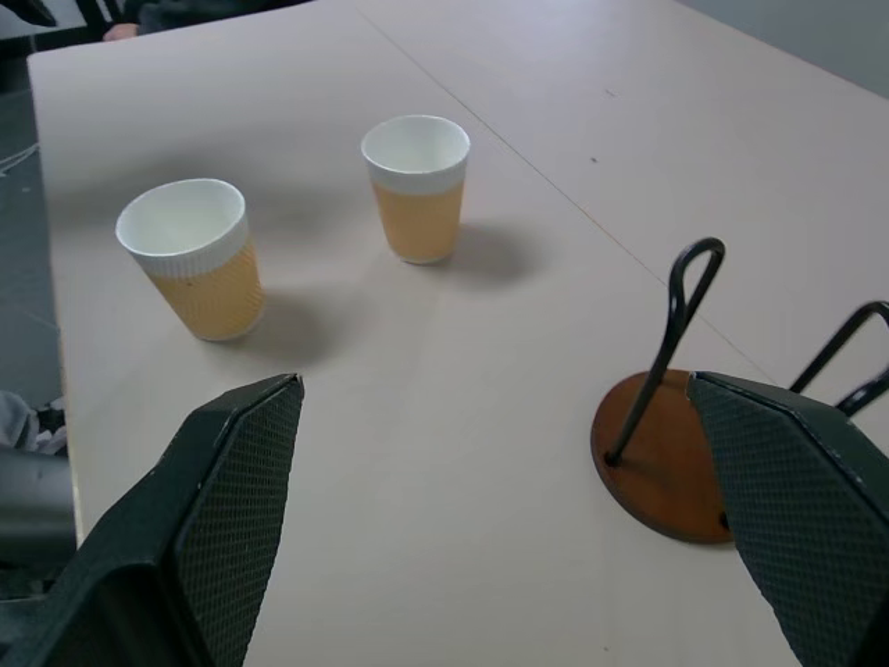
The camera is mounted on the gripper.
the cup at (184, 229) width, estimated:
6.4cm
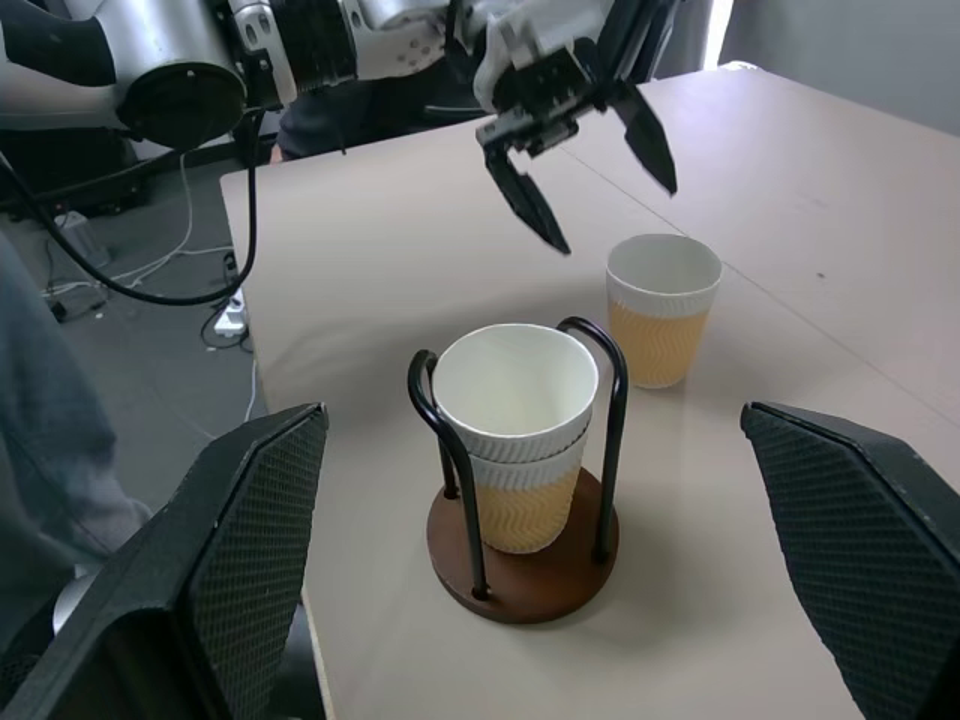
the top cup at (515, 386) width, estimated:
6.9cm
